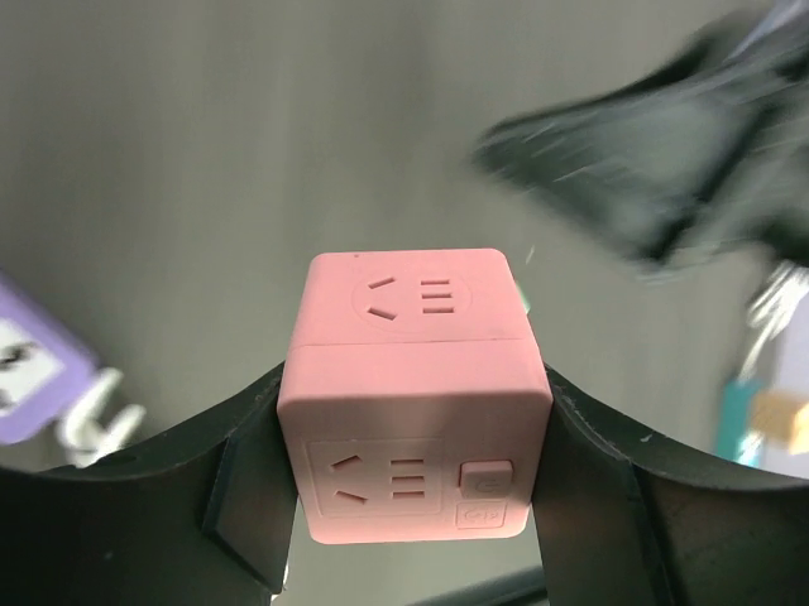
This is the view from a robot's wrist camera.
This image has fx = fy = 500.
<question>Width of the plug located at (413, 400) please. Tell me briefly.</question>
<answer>About 5.7 centimetres, judging by the image.</answer>
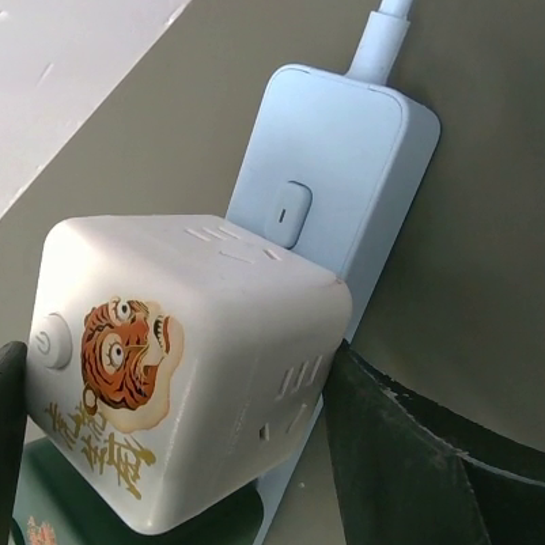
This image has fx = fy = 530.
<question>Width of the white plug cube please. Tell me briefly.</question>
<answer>About 7.3 centimetres, judging by the image.</answer>
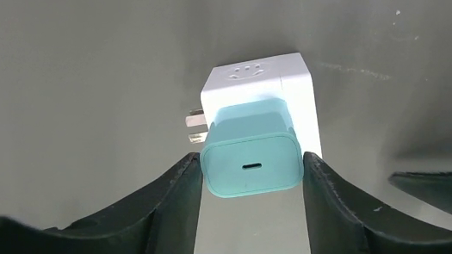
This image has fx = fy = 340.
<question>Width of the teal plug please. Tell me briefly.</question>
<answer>About 4.0 centimetres, judging by the image.</answer>
